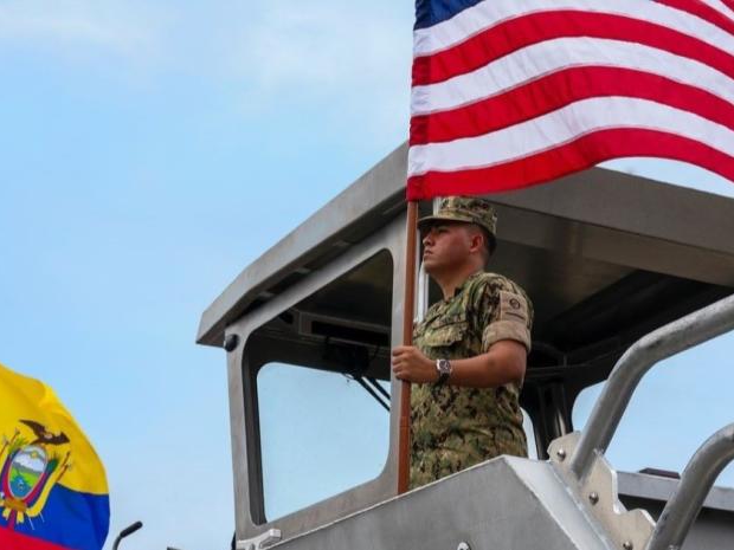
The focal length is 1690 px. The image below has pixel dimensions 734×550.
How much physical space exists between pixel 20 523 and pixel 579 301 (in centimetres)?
603

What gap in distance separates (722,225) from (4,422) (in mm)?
6979

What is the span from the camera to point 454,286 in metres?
5.03

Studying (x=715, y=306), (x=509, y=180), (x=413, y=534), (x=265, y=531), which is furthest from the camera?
(x=265, y=531)

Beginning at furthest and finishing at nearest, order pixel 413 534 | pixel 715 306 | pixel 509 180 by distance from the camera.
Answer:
pixel 509 180 > pixel 413 534 > pixel 715 306

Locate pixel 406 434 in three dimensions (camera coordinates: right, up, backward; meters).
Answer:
(0.11, -0.46, -4.82)

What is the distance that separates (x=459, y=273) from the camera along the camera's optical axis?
199 inches

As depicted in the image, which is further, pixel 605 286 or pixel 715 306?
pixel 605 286

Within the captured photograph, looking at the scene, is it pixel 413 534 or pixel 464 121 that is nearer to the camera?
pixel 413 534

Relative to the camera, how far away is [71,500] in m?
11.6

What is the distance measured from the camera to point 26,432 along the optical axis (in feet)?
38.4

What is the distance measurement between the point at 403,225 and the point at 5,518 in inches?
251

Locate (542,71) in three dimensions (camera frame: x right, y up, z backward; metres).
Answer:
(0.55, 0.64, -5.27)

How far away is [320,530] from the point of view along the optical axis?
188 inches

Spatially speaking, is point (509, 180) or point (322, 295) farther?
point (322, 295)

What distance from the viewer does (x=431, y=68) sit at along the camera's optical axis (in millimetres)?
5404

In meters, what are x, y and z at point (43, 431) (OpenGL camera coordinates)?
(-2.27, -1.10, -11.87)

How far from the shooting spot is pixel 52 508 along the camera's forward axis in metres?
11.5

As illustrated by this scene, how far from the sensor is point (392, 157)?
211 inches

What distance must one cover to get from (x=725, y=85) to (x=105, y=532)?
734 cm

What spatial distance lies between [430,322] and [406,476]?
495mm

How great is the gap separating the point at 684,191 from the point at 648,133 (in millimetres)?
434

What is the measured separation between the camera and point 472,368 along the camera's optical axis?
4.57 meters
